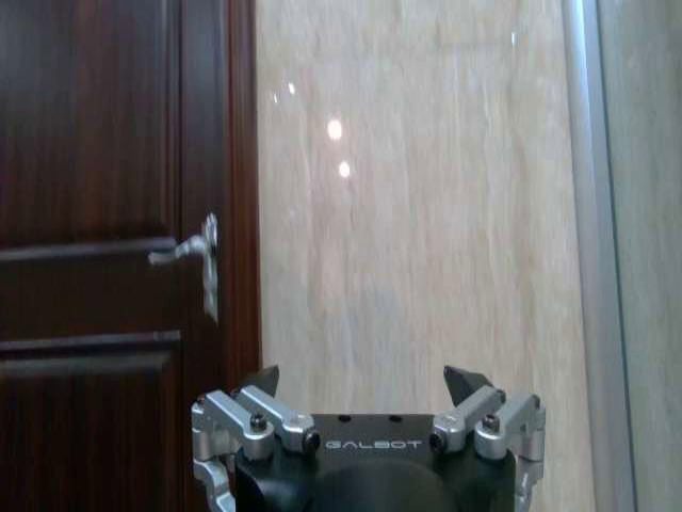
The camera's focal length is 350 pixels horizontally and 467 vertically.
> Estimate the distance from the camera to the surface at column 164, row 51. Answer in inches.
26.8 inches
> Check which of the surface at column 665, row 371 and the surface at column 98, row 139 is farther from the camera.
the surface at column 98, row 139
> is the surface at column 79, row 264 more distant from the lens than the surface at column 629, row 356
yes
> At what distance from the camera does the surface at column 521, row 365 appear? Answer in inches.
21.2 inches
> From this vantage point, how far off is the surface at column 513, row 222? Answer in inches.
21.6 inches
